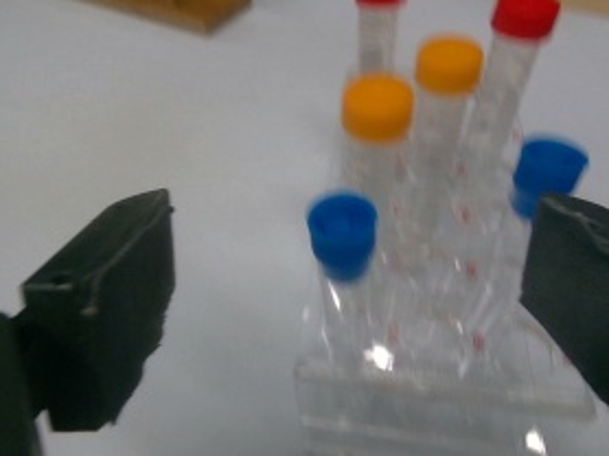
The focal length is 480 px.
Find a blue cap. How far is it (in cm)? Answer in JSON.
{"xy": [553, 161], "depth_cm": 12.0}
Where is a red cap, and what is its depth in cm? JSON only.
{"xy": [526, 12], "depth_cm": 15.6}
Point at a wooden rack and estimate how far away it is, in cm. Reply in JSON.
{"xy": [193, 1], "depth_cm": 42.8}
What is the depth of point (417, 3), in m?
0.44
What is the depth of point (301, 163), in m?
0.29
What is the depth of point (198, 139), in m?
0.32
